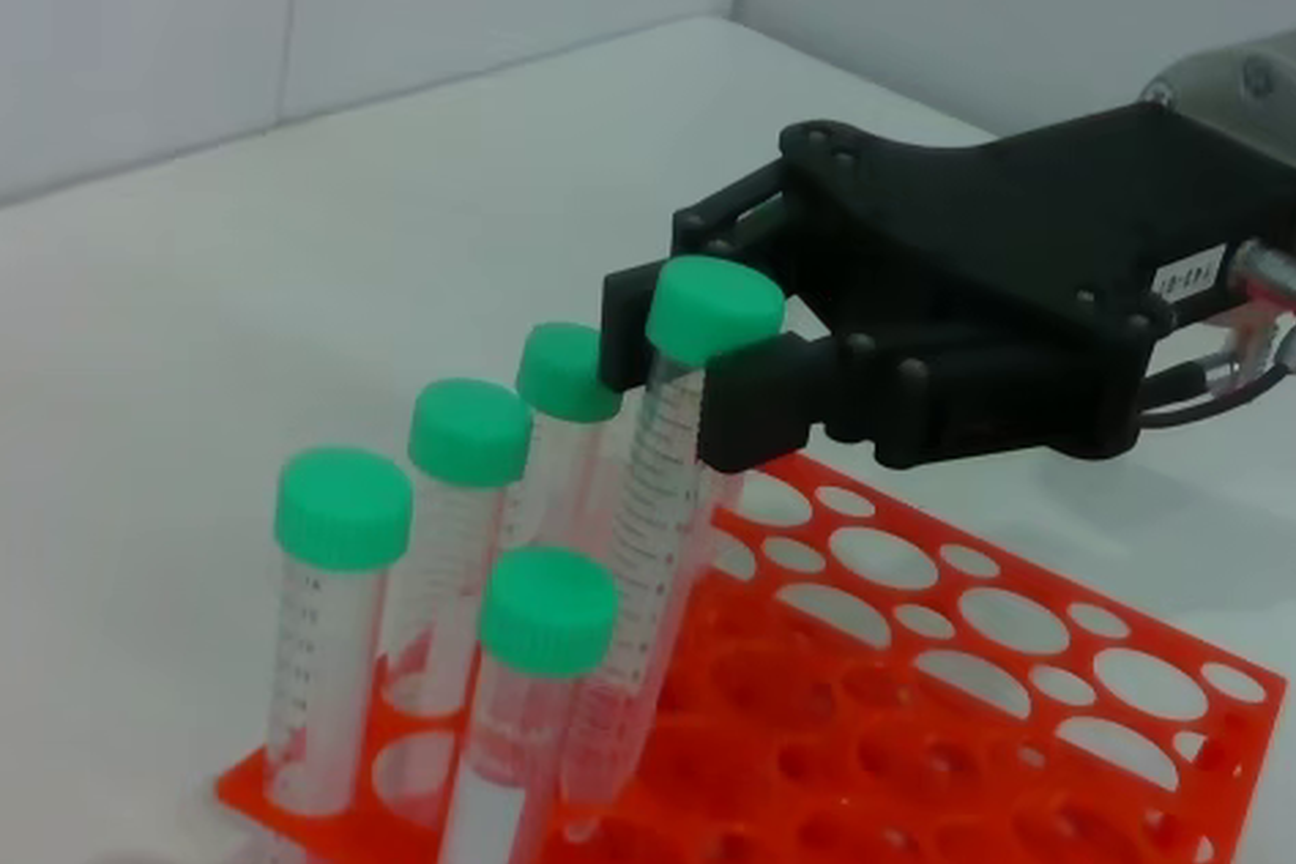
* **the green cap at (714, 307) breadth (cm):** 2.1
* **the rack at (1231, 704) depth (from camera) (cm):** 40.3
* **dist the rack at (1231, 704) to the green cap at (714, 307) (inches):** 7.6
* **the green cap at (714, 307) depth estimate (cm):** 27.3
